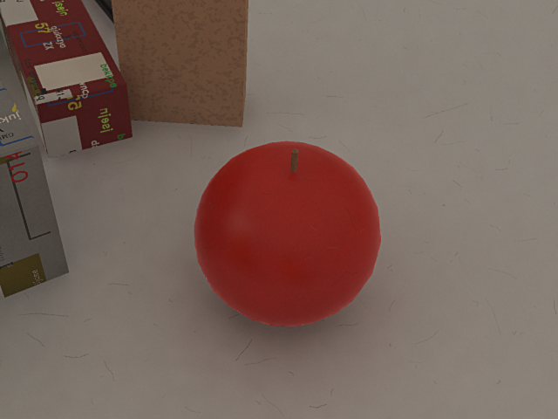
What's the camera depth reading for point (348,208), in cm? No need to be exact. -> 28 centimeters from the camera.
What's the camera depth reading for point (119,185), in cm? No need to be exact. -> 37 centimeters from the camera.
What's the camera depth reading for point (284,195), in cm? No need to be exact. -> 27 centimeters from the camera.
What's the camera depth reading for point (360,168), in cm? No need to be exact. -> 39 centimeters from the camera.
What's the camera depth reading for point (323,306), in cm? No need to be exact. -> 28 centimeters from the camera.
What's the camera depth reading for point (113,6), in cm? No need to be exact. -> 35 centimeters from the camera.
From where this photo was taken, how far away is point (339,189), in cm? No need to be exact. -> Depth: 28 centimeters.
